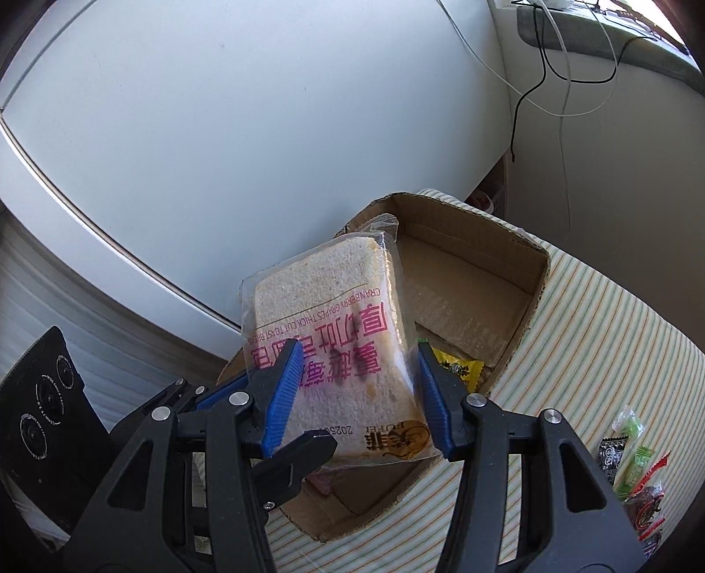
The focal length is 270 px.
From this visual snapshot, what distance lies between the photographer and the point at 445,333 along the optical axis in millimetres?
216

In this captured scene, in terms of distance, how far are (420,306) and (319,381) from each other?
14.8 centimetres

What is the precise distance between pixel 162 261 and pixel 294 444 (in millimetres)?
196

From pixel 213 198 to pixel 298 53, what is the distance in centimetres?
15.0

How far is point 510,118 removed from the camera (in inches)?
16.54

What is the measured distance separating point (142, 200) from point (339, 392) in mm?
201

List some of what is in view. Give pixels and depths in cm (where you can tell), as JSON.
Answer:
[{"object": "box", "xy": [520, 291], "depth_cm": 20.5}, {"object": "yellow packet", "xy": [458, 370]}, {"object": "white wall", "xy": [220, 154], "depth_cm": 18.6}, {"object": "striped green-and-cream cloth", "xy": [595, 353]}]

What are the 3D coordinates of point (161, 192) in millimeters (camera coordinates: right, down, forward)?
(-152, -68, 168)

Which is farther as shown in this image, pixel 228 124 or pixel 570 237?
pixel 570 237

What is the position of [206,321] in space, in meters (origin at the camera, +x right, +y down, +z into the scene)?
(-0.149, 0.043, 0.244)

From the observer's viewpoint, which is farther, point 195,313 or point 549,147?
point 549,147

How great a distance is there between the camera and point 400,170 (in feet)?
1.05

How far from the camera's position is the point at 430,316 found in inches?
9.02

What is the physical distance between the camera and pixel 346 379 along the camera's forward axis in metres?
0.11

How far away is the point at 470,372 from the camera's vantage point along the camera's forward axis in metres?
0.18

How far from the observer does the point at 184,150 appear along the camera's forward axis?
164mm

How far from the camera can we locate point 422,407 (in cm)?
9.7

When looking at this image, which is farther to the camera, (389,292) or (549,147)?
(549,147)
